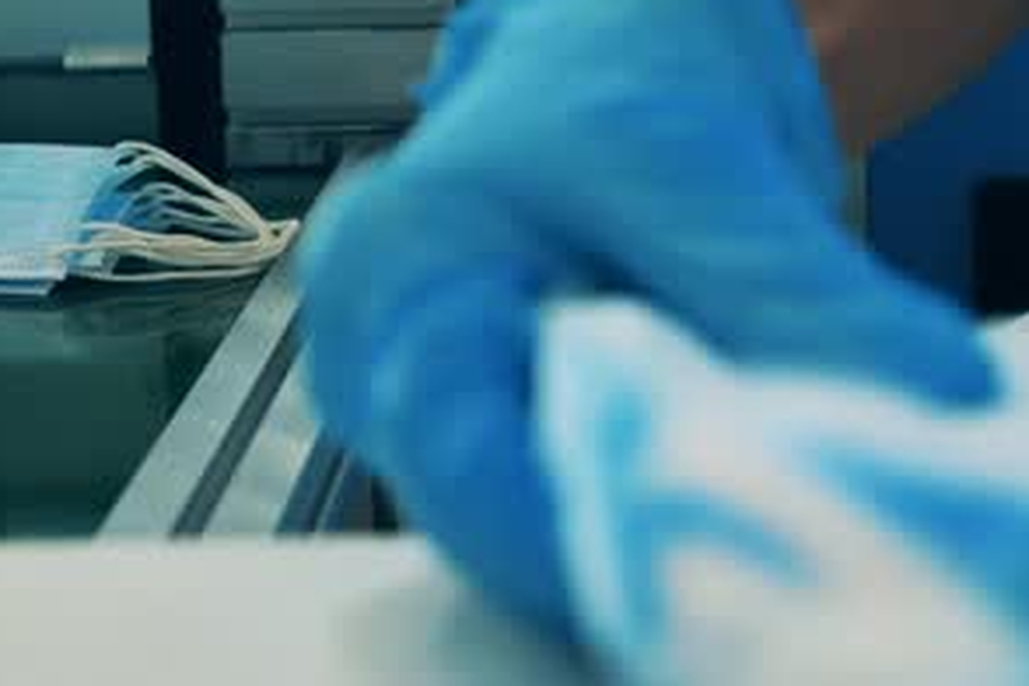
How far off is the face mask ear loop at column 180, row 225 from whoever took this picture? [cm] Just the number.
145.3

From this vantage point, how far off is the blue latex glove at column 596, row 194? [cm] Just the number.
88.1

